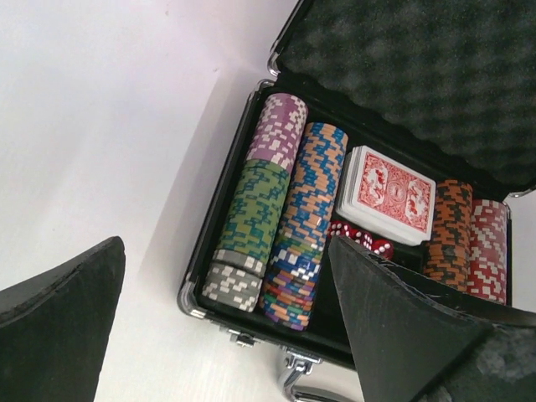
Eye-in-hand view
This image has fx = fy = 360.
> Say how far the tool tip is from the chrome handle located at (x=299, y=363).
The chrome handle located at (x=299, y=363) is 6.1 inches away.
> Give the horizontal offset in the image from the fingertips to the case located at (x=390, y=64).
Should be 5.4 inches to the right.
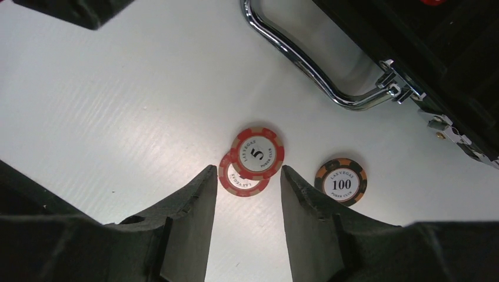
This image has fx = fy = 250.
> Say how far the tool tip is from the red chip located at (x=257, y=149).
The red chip located at (x=257, y=149) is 1.7 inches away.
